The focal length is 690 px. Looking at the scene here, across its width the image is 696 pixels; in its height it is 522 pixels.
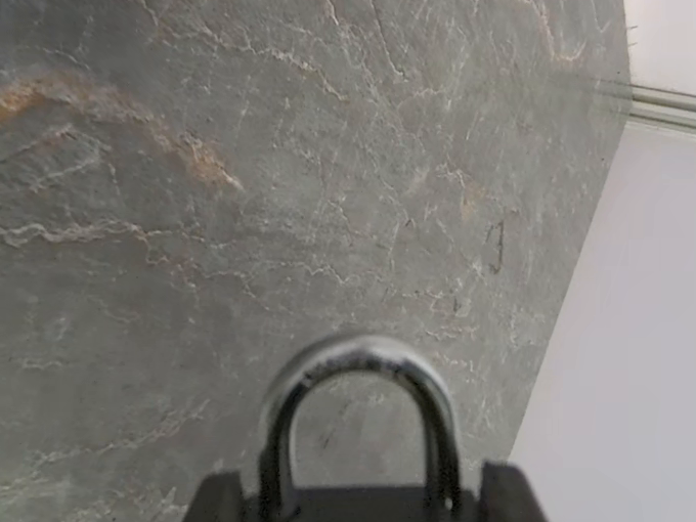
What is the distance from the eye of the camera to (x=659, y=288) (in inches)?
29.22

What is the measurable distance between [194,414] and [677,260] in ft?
2.037

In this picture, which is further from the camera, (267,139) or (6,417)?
(267,139)

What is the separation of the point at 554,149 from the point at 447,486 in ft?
1.677

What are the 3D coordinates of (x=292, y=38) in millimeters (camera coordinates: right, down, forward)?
(-22, -83, 261)

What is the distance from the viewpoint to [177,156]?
23.2 centimetres

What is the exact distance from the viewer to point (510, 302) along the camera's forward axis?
573mm

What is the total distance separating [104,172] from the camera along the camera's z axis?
8.26 inches

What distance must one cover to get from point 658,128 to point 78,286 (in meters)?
0.751

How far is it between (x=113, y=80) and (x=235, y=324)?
0.115 meters

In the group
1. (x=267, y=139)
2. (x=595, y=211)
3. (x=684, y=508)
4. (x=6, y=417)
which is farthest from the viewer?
(x=595, y=211)

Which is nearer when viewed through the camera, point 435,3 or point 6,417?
point 6,417

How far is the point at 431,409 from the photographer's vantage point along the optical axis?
3.77 inches

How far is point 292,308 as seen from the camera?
0.316m

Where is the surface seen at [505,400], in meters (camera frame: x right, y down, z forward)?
(0.137, 0.107, 0.633)

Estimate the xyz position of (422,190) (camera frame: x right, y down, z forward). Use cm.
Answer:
(4.2, -3.9, 39.0)

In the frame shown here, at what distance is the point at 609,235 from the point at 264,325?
57.5cm

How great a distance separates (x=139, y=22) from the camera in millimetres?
202

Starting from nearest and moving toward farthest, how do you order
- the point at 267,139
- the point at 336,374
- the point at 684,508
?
the point at 336,374
the point at 267,139
the point at 684,508

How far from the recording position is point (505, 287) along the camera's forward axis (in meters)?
0.557

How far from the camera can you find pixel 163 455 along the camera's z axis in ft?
0.898

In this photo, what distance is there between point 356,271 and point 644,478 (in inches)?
18.41

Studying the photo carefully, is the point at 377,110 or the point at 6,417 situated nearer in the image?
the point at 6,417
